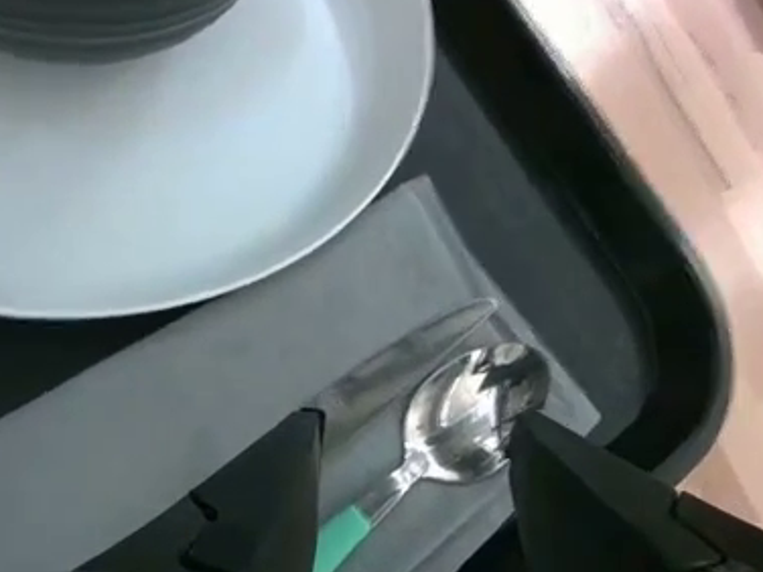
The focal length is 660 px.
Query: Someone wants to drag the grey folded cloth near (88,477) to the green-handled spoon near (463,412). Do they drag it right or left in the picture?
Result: right
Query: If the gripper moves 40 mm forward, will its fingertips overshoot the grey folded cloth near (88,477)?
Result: no
